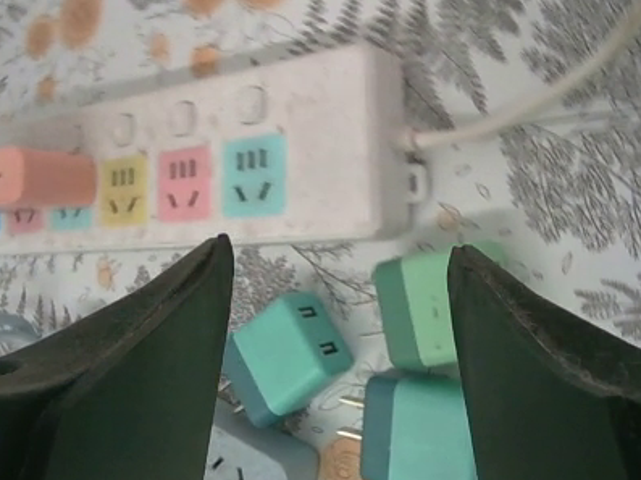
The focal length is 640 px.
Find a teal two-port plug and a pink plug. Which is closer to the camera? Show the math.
Teal two-port plug: pixel (288, 354), depth ≈ 26.2 cm
Pink plug: pixel (12, 178), depth ≈ 29.6 cm
Depths: 26.2 < 29.6
Closer to the camera: teal two-port plug
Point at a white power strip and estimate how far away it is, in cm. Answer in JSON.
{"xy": [276, 152], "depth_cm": 26.9}
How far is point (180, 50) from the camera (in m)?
0.349
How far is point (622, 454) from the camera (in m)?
0.055
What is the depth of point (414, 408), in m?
0.231
